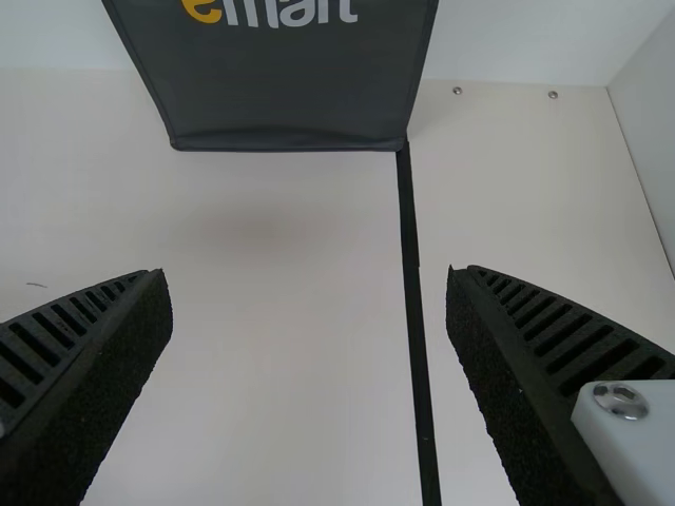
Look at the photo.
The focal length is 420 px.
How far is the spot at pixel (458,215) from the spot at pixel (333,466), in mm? Roughly 312 mm in a straight line.
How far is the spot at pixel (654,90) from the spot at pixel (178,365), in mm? Roughly 654 mm in a straight line.
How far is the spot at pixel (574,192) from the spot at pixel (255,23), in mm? Roughly 429 mm in a straight line.
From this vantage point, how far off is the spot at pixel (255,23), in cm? Somewhere near 35.6 cm.
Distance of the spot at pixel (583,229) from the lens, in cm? About 50.6 cm from the camera.
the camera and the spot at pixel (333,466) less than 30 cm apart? no
